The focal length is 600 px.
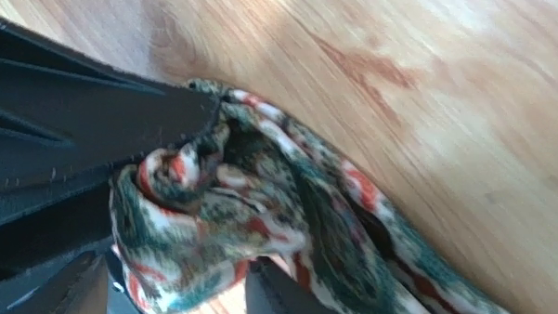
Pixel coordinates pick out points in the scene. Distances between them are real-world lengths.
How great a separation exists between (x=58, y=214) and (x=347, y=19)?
0.271ft

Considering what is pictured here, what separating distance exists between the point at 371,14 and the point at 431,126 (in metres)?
0.023

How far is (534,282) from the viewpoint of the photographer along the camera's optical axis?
0.382ft

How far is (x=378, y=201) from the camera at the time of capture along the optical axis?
0.443 feet

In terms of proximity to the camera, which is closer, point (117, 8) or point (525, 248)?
point (525, 248)

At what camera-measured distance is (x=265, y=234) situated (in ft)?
0.467

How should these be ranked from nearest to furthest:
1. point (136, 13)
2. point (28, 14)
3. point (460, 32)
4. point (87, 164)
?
point (460, 32) → point (87, 164) → point (136, 13) → point (28, 14)

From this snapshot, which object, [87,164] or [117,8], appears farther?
[117,8]

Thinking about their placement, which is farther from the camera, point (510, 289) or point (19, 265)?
point (19, 265)

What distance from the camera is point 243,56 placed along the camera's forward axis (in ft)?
0.484

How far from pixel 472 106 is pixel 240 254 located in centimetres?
6.0

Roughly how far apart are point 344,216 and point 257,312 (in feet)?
0.133

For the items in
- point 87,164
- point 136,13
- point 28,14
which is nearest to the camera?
point 87,164

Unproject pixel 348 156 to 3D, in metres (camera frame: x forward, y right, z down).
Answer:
(0.137, 0.015, 0.000)

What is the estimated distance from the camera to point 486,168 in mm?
113

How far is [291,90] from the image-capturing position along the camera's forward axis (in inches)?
5.56

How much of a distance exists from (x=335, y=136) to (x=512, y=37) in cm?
4.7

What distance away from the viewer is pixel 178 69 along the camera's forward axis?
0.172 meters

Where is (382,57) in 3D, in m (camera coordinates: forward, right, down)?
(0.118, 0.019, -0.018)

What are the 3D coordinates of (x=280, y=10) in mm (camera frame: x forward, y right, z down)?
(131, 0, -31)

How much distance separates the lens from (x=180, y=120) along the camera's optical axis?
14.7 cm

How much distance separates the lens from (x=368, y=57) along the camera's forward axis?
121 millimetres

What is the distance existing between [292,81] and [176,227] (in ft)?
0.138
